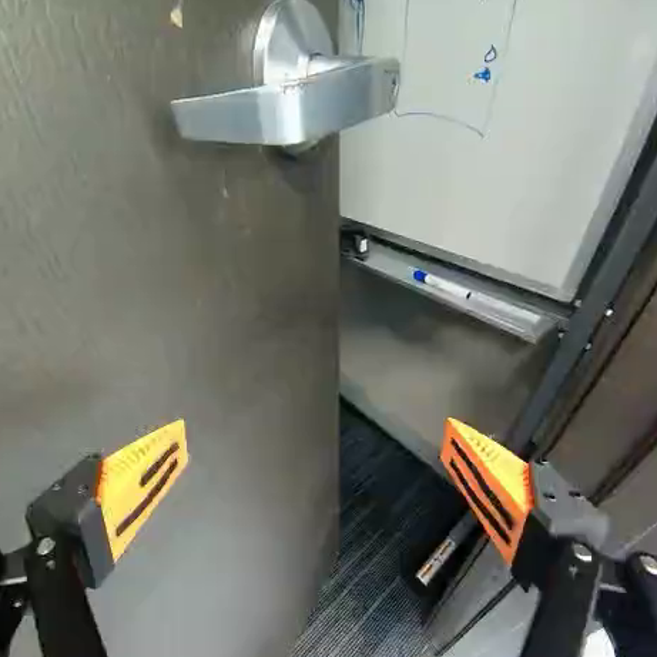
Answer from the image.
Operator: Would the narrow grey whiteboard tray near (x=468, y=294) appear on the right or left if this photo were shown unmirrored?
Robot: right
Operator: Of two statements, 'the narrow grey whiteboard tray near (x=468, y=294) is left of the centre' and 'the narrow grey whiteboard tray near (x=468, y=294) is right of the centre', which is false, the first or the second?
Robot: the first
